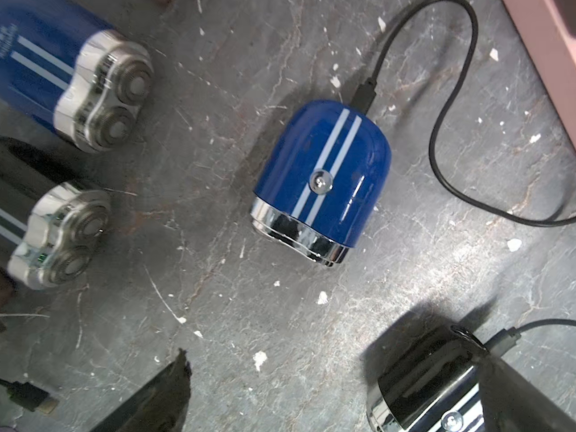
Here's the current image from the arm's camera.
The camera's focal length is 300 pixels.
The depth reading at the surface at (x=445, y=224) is 6.1 in.
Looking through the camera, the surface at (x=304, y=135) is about 5.3 in away.
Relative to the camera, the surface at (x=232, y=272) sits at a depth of 7.0 in.
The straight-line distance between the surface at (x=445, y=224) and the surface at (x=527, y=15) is 4.0 in.
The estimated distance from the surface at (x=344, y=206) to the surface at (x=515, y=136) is 4.1 in.
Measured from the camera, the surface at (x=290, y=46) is 6.3 in away.
